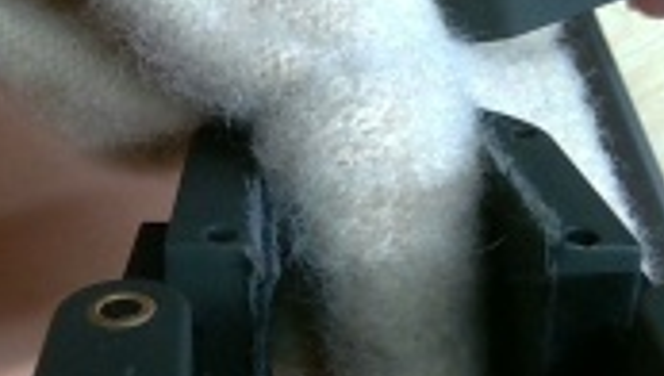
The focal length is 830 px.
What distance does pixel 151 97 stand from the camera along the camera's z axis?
0.295 ft

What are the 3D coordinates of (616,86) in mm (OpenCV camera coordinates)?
(60, -22, 178)

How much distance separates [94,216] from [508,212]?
0.417ft

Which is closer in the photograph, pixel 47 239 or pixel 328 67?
pixel 328 67

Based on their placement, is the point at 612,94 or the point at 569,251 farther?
the point at 612,94

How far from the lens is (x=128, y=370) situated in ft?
0.20

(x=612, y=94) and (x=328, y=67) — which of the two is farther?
(x=612, y=94)

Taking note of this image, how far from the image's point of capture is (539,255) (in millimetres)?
74

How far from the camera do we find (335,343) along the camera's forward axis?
0.09 meters

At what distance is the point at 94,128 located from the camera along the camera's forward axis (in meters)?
0.09

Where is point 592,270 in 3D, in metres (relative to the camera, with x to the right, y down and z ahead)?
(0.022, 0.007, 0.071)

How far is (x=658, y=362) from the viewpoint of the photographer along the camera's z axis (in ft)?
0.21

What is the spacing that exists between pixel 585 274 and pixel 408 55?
2.9 centimetres

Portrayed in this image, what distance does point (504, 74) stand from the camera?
0.383ft

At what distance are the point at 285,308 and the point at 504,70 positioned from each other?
0.163 feet

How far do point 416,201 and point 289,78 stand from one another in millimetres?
18

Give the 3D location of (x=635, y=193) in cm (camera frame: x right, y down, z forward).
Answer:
(6.4, 0.1, 18.0)

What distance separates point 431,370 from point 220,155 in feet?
0.10

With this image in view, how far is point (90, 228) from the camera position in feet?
0.61

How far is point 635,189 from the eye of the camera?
0.589ft
